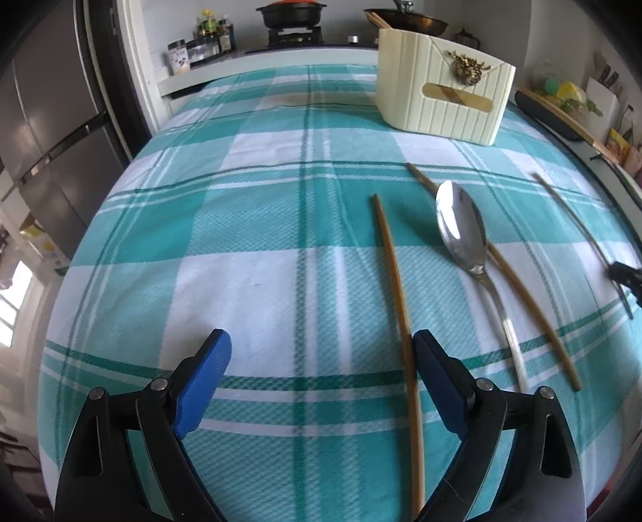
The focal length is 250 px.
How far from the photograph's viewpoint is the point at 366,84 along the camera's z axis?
38.2 cm

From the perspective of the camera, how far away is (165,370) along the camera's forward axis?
0.10 meters

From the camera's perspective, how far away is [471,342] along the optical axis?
110 mm

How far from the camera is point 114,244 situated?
15.9cm

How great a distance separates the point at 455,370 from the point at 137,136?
832mm

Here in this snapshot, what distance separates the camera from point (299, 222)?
0.529 ft

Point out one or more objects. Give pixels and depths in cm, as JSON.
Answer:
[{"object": "cream holder", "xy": [441, 96], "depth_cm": 20.3}, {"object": "spoon", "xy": [462, 229], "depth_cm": 13.9}]

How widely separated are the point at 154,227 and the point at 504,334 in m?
0.26

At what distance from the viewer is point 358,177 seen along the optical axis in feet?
0.62

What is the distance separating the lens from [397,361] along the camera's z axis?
108 mm

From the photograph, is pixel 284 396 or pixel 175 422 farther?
pixel 284 396

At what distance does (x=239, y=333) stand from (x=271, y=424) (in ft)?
0.16

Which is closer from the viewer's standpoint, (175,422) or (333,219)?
(175,422)

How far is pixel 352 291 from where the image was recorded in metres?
0.13

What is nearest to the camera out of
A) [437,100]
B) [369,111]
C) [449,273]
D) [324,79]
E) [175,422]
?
[175,422]

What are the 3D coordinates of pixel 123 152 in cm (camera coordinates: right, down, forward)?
(-60.7, -35.3, 53.0)

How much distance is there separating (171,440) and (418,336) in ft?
0.34

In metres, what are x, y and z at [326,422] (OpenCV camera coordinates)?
(0.003, 0.068, 0.093)
